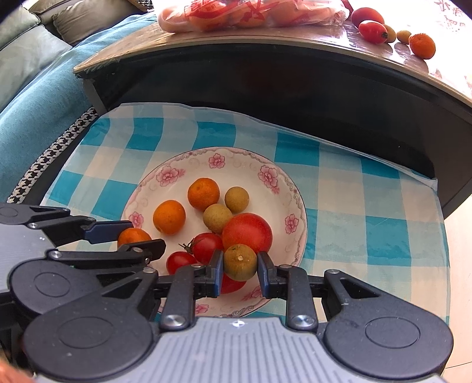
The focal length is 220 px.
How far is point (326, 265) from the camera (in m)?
0.20
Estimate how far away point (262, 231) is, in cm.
18.0
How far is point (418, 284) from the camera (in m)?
0.16
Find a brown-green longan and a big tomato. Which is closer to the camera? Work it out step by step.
Brown-green longan: pixel (239, 262), depth ≈ 13.3 cm
Big tomato: pixel (247, 231), depth ≈ 17.8 cm
Comparison: 13.3 < 17.8
Closer to the camera: brown-green longan
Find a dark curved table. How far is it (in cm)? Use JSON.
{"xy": [295, 68], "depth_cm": 18.8}
